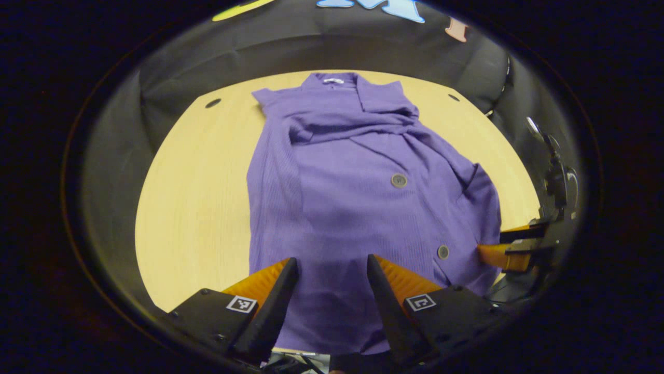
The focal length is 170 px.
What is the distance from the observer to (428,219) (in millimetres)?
186

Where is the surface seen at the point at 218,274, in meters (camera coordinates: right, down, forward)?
(-0.149, 0.121, 0.153)

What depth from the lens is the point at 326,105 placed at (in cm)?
25.9

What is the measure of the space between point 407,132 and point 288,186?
0.23 m

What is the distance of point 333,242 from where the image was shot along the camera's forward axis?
0.566 ft

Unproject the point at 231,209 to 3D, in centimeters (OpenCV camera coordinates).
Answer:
(-13.8, 2.6, 19.7)

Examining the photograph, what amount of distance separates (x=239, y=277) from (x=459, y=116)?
0.66 metres

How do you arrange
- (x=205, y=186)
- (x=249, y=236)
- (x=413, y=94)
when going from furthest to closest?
1. (x=413, y=94)
2. (x=205, y=186)
3. (x=249, y=236)

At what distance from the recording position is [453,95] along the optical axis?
428 mm

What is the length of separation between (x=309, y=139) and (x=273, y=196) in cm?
11.8

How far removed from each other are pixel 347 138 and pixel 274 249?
0.21 meters

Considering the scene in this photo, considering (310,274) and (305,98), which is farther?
(305,98)

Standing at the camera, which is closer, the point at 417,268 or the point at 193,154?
the point at 417,268

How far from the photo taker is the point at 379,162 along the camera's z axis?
22.7 cm

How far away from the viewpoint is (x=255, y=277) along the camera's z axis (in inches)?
3.97

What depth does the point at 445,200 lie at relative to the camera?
0.652 feet

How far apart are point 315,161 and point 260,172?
0.08 metres

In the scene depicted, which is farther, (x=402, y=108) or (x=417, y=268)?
(x=402, y=108)

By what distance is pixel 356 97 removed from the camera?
28.5 centimetres

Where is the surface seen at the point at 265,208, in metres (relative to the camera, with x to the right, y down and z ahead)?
(-0.078, 0.021, 0.182)

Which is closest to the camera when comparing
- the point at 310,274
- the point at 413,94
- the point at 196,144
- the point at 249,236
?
the point at 310,274

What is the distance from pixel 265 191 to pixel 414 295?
188 mm

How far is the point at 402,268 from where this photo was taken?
11.1 centimetres
